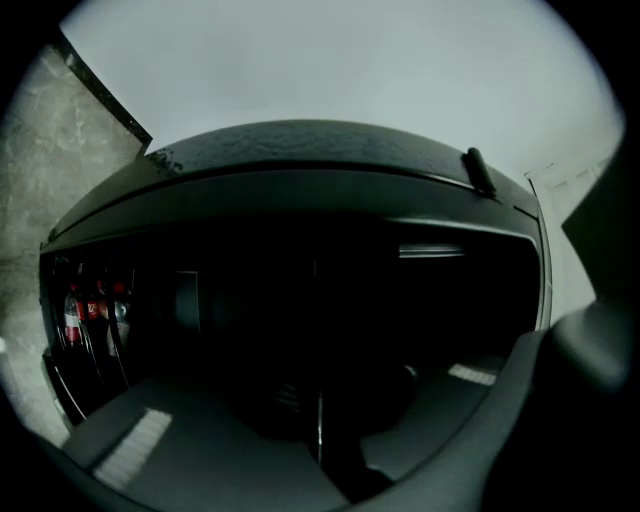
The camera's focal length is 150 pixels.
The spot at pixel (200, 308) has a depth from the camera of 0.306 m.
